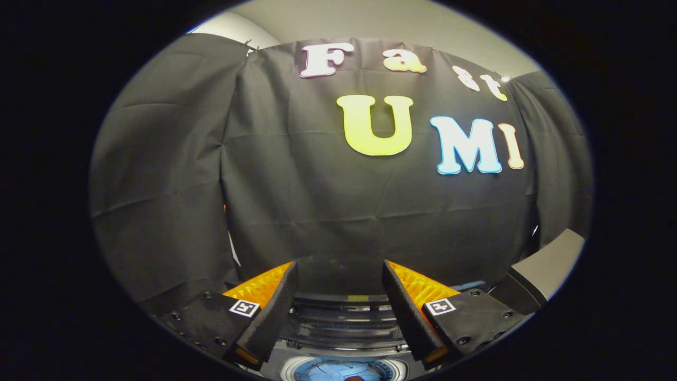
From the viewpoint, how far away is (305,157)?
24.93 inches

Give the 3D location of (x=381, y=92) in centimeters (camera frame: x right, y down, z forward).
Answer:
(16.4, -52.9, 61.8)

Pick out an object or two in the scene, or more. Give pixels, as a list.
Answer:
- washing machine (344, 339)
- lid (547, 270)

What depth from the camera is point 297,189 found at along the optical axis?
63.9 centimetres

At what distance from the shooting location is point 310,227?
2.164 ft

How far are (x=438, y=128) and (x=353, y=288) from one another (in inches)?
36.11

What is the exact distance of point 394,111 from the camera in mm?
627

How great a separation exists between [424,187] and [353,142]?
0.357m

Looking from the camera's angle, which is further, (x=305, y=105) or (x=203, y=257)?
(x=305, y=105)

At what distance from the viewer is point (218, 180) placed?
1.716 ft

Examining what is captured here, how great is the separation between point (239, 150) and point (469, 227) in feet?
3.471

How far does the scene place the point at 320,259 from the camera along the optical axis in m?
0.677

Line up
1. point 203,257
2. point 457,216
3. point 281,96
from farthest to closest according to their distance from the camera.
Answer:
point 457,216 > point 281,96 > point 203,257

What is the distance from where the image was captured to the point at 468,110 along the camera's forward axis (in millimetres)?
567

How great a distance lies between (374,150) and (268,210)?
0.491 metres

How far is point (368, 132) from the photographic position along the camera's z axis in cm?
64.8

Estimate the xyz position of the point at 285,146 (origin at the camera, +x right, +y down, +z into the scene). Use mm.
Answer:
(-224, -223, 612)

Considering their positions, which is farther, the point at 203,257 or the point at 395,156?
the point at 395,156
